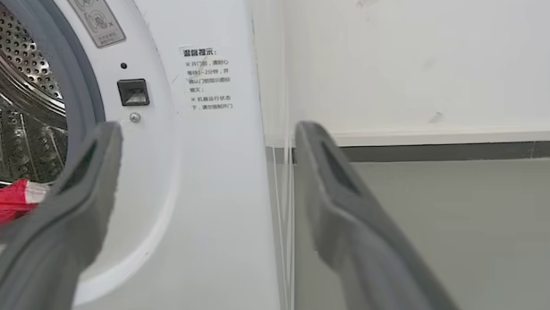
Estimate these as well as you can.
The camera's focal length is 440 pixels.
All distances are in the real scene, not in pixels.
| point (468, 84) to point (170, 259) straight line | 77 centimeters |
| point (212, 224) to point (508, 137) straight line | 83 centimeters |
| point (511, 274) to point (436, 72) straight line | 39 centimeters |
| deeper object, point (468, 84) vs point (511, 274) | point (468, 84) |
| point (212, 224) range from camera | 38 centimeters |
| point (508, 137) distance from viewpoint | 100 centimeters |
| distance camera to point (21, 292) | 6 centimeters |
